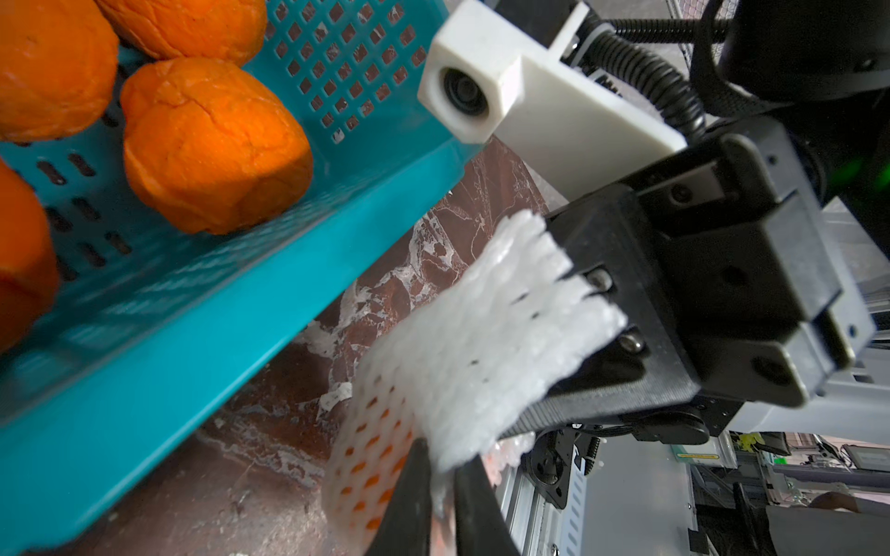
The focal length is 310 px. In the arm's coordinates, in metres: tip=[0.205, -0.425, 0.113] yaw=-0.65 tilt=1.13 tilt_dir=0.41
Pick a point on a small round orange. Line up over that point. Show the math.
Small round orange: pixel (171, 28)
Spot straight below the gripper: (304, 446)
Offset right in the picture ≈ -0.101 m
Offset up in the picture ≈ 0.144 m
Picture right, in the arm's axes = (cos(yaw), sin(yaw)) = (cos(-0.65), sin(-0.65)) = (0.796, -0.605)
Picture up, in the arm's axes = (-sin(yaw), cos(yaw)) = (0.605, 0.796)
Move = offset right × picture right + offset up × picture up = -0.101 × (0.796, -0.605) + 0.144 × (0.605, 0.796) = (0.007, 0.176) m
New position = tip + move = (0.205, -0.425) + (0.007, 0.176) = (0.212, -0.249) m
Length of the move = √(0.007² + 0.176²) = 0.176 m
Lined up before moving (within 0.02 m)? 0.176 ≥ 0.02, so no
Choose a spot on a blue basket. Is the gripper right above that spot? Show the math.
Blue basket: pixel (146, 344)
Spot straight below the gripper: (304, 446)
Offset right in the picture ≈ -0.075 m
Offset up in the picture ≈ 0.017 m
Picture right, in the arm's axes = (cos(yaw), sin(yaw)) = (cos(-0.65), sin(-0.65)) = (0.796, -0.605)
Picture up, in the arm's axes = (-sin(yaw), cos(yaw)) = (0.605, 0.796)
Move = offset right × picture right + offset up × picture up = -0.075 × (0.796, -0.605) + 0.017 × (0.605, 0.796) = (-0.049, 0.059) m
New position = tip + move = (0.205, -0.425) + (-0.049, 0.059) = (0.156, -0.366) m
Length of the move = √((-0.049)² + 0.059²) = 0.077 m
Lined up (within 0.02 m)? 0.077 ≥ 0.02, so no
